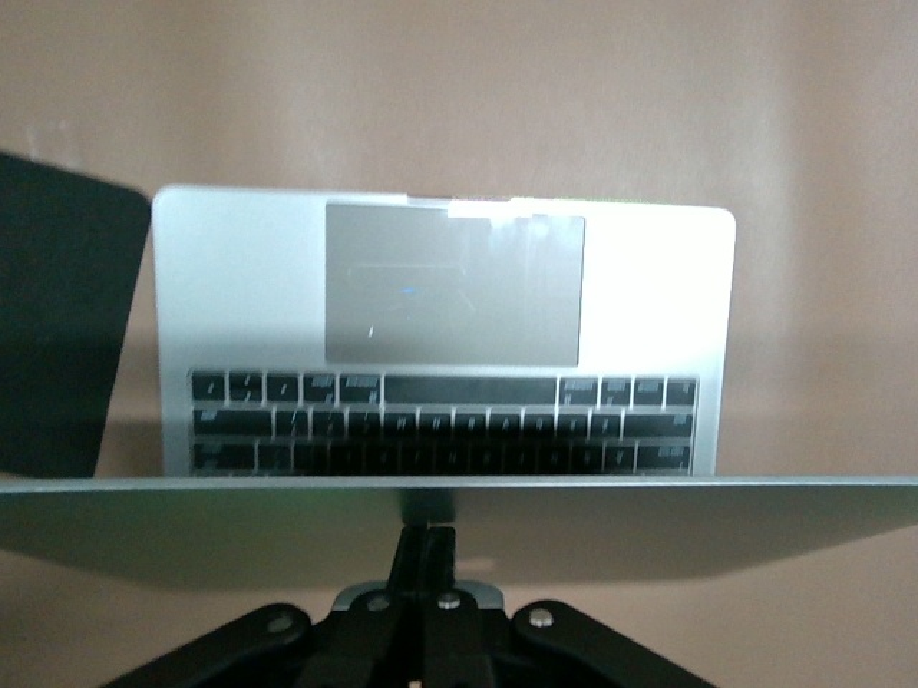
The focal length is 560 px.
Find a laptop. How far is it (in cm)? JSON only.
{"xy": [406, 337], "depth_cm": 29.4}
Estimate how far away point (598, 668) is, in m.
0.094
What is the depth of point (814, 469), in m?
0.327
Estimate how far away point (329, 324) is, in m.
0.290
